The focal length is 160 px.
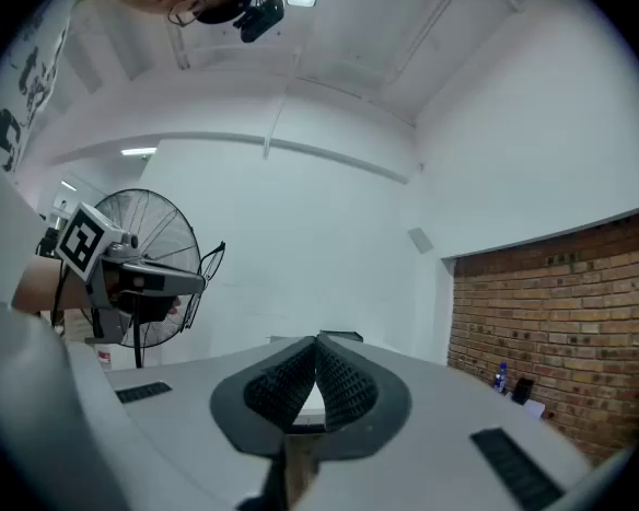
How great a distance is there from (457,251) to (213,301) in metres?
1.771

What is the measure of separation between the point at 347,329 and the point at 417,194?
1410 millimetres

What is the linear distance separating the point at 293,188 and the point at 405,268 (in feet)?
3.636

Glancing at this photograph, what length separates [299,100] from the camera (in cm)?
133.1

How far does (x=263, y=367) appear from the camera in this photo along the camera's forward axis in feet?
0.228

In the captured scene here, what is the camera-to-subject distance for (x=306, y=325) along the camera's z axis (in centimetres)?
106.2

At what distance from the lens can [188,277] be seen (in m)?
0.169

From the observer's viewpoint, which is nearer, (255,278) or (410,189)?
(255,278)

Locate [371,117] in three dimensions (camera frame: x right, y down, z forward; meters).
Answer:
(0.599, -1.546, 1.489)

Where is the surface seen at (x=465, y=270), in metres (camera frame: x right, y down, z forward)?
(1.205, 0.133, 1.114)

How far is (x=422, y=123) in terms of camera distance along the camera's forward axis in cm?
141.9

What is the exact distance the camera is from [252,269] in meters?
1.036

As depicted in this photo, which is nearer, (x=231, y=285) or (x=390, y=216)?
(x=231, y=285)

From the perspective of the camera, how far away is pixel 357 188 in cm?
131.2

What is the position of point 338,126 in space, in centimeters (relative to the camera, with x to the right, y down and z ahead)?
(19.5, -124.9, 134.7)

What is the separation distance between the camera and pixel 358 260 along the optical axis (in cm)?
121.2

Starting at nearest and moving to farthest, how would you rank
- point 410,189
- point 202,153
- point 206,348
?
point 206,348
point 202,153
point 410,189

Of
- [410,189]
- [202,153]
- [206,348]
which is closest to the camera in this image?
[206,348]

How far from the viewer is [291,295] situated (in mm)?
1069

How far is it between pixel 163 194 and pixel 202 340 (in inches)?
45.17

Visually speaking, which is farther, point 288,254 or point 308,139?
point 308,139

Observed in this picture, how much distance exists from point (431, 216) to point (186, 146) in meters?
2.282

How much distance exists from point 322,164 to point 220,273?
114.9cm
